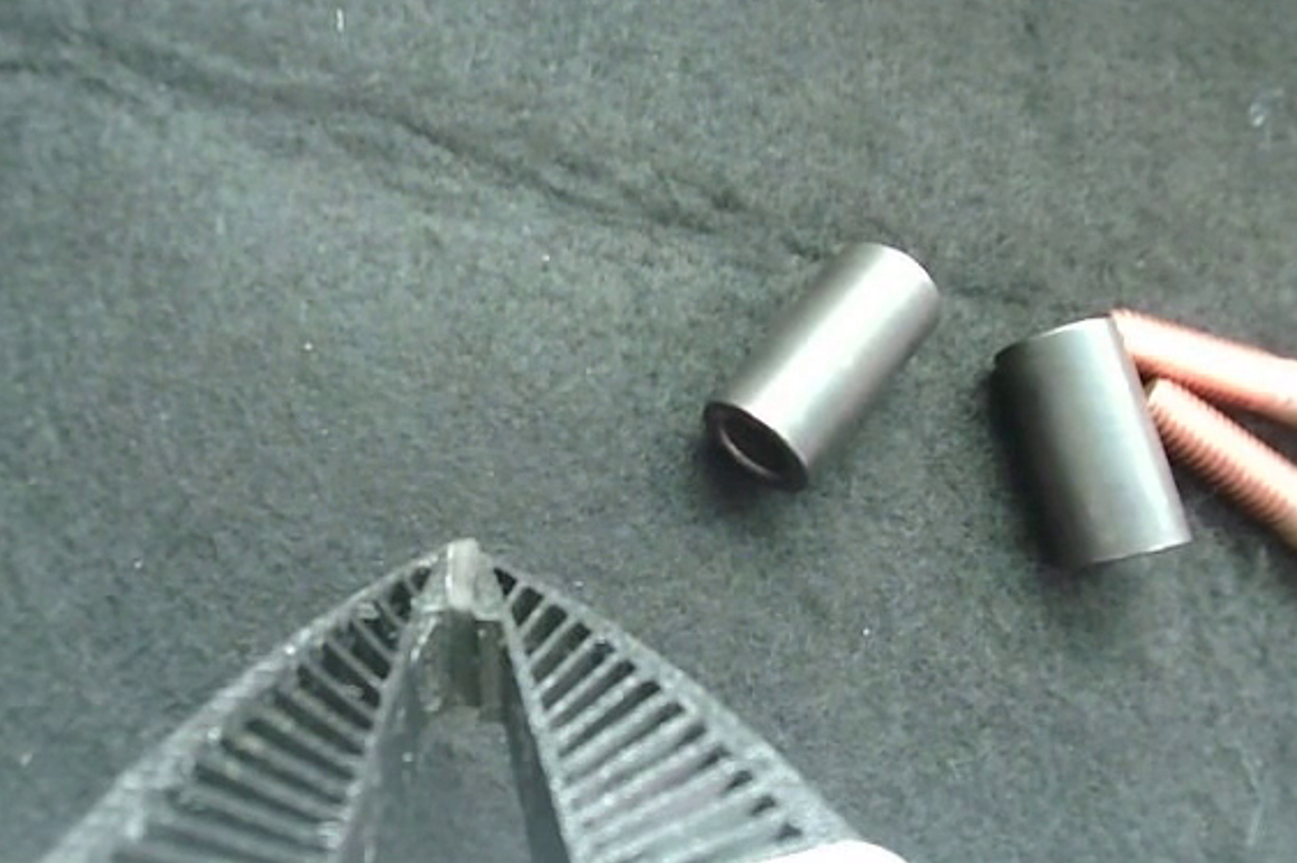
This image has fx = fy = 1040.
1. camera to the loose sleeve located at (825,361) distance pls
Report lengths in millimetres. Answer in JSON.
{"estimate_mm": 133}
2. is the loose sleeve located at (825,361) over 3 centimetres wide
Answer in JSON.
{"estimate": false}
